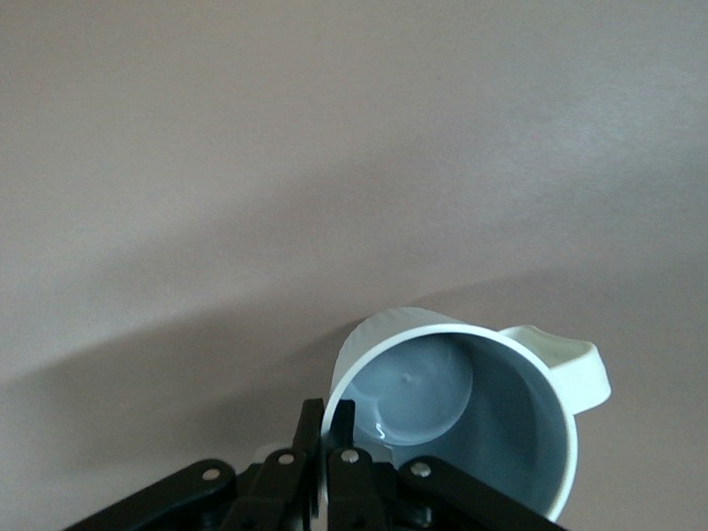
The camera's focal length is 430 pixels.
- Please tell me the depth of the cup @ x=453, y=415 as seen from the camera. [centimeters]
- About 21.6 centimeters from the camera.
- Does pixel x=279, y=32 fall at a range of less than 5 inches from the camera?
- No
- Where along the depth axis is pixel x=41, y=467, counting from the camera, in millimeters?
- The depth is 306 millimeters.
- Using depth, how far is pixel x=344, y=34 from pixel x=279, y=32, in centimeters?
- Approximately 4.1 centimeters.
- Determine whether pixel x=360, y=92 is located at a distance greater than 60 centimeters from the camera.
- No
